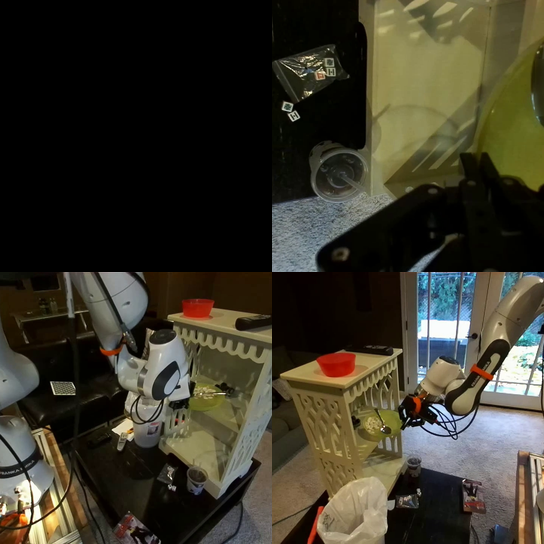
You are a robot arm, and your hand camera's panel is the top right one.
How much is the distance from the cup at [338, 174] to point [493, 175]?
350 millimetres
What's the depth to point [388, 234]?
94 millimetres
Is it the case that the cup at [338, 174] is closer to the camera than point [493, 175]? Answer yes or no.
no
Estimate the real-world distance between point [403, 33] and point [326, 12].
147 millimetres
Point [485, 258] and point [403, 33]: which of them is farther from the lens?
point [403, 33]
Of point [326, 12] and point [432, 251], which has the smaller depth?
point [432, 251]
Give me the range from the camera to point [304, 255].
1088 millimetres
